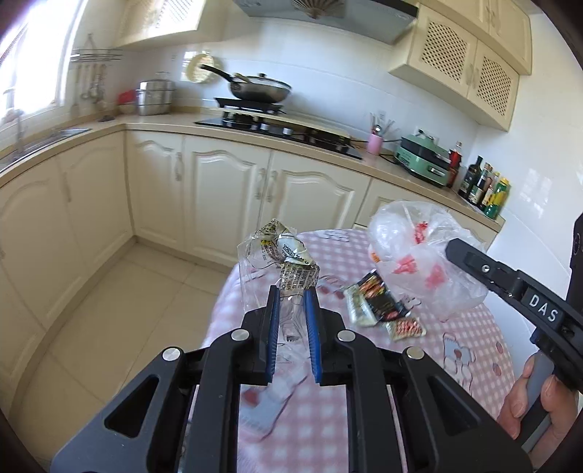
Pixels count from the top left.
Query: I want to know how far pixel column 305, row 149 is from the camera. Tell me briefly.
Result: Maybe 81.8 centimetres.
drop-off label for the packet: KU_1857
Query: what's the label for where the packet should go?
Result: The packet should go to KU_1857.
Query: In terms of distance from the camera, by what margin does the pink checked table at column 456, row 349 exceed pixel column 367, row 405? Tell me briefly.
Result: That's about 22.4 centimetres.
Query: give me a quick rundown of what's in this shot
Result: A kitchen with cream cabinets, a stove with a wok on it, and a checked tablecloth with snack packets on it, seen past black gripper fingers and a hand at the right.
Query: Given pixel column 481, row 274 and the stove at column 277, row 126, return the one closer to the camera. Tell me briefly.
Result: Closer: pixel column 481, row 274
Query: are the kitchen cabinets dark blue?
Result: No, the cabinets are cream or off-white.
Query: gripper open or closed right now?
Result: The gripper's fingers look nearly closed, with only a narrow gap between the tips.
Query: Between the pink checked table at column 456, row 349 and the stove at column 277, row 126, what's the distance? Tell me briefly.
Result: The distance is about 102.6 centimetres.
